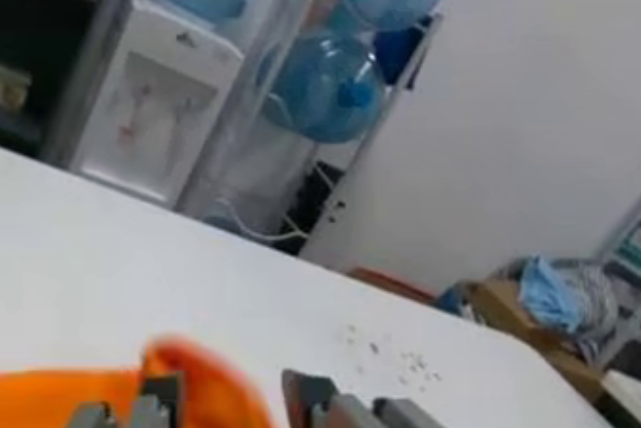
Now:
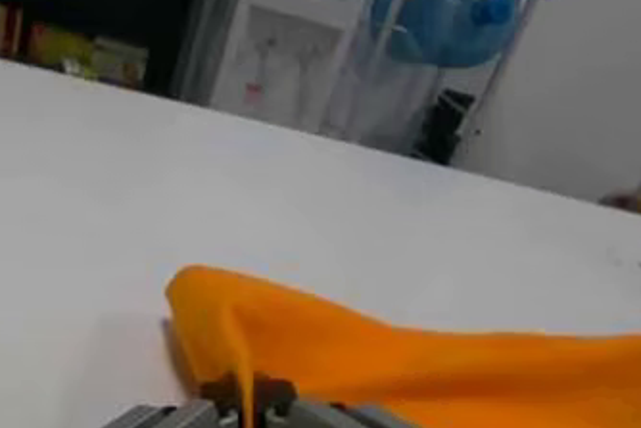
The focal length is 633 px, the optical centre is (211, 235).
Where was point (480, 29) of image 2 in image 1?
[347, 109]
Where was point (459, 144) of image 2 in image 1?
[322, 215]
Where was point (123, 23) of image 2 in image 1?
[11, 49]
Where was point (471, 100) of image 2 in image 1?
[340, 174]
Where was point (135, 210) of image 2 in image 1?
out of view
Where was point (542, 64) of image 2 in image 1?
[410, 151]
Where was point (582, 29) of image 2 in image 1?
[448, 125]
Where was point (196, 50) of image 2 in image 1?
[79, 87]
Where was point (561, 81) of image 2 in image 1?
[426, 169]
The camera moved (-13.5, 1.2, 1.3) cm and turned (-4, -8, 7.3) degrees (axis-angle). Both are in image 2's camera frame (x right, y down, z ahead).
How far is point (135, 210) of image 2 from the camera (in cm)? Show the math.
In image 1: out of view, so can't triangulate
Estimated depth ≈ 37.6 cm
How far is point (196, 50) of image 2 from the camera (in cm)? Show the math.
In image 1: (79, 87)
Lens distortion: small
Corrected for the turn = (79, 87) rotated by (4, 8, -7.3) degrees = (147, 56)
Shift in x = 147 - 196 = -49 px
Pixels from centre = 147 - 211 = -64 px
Depth = (focal length × move right - pixels from centre × move ahead) / shift = (633 × (-13.5) - (-64) × 1.3) / (-49) = (-8545.5 - (-83.2)) / (-49) = -8462.3 / (-49) = 172.7 cm
